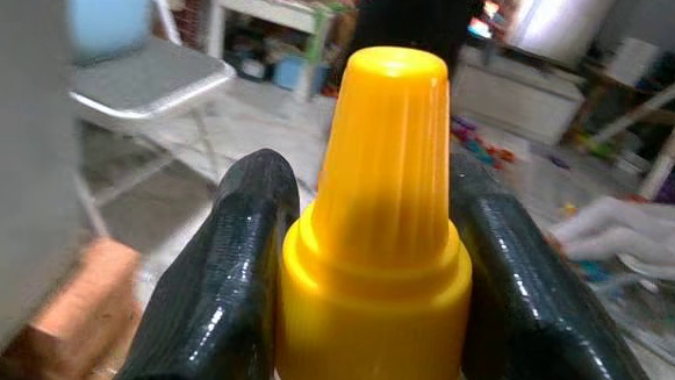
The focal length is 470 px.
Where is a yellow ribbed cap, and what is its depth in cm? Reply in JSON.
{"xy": [380, 188], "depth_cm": 6.0}
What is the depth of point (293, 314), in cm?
6.6
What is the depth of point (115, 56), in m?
1.006
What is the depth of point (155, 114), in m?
0.881
